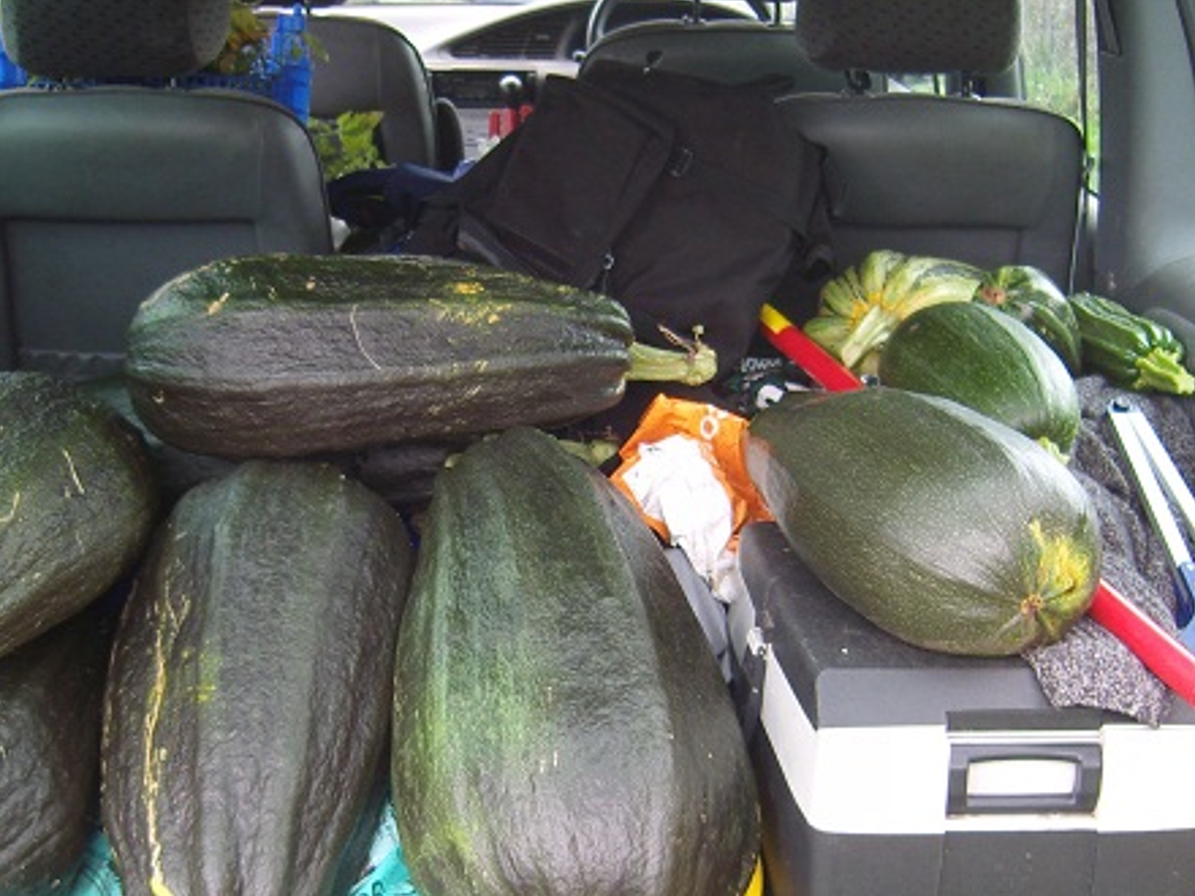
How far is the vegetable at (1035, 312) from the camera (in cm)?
193.6
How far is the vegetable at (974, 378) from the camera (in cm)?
181.2
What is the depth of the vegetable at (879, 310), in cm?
196.5
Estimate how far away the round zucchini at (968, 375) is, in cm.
181.2
